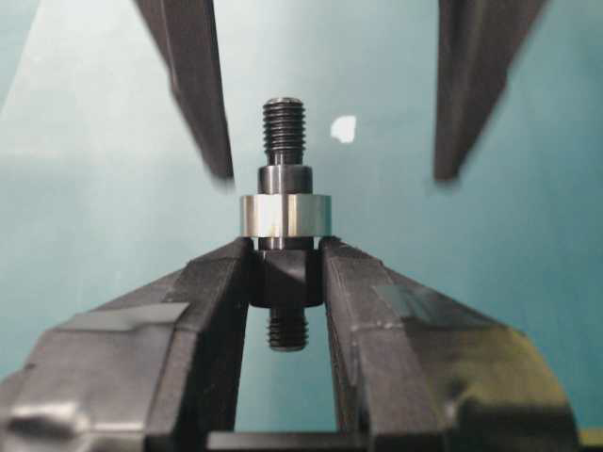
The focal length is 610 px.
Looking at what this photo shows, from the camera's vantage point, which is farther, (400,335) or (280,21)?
(280,21)

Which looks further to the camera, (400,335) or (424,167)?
(424,167)

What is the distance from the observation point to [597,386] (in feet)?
0.755

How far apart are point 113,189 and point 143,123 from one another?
4.2 cm

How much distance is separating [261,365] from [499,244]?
11.5 cm

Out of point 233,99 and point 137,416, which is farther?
point 233,99

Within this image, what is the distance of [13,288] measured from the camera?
26.7cm

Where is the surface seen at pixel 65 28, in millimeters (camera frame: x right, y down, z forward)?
(-135, -120, 356)

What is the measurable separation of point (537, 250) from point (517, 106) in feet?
0.272

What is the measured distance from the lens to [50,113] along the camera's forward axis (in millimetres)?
321

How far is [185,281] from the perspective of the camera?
10.5 centimetres

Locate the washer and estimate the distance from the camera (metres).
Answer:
(285, 216), 0.149 metres

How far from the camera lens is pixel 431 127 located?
30.1cm

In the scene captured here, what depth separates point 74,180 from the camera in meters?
0.297

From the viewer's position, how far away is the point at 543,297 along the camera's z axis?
0.251 m

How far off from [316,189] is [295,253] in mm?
140

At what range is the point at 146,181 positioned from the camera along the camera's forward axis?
29.4 cm

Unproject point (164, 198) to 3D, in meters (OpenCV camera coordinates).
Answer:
(-0.063, -0.017, 0.288)
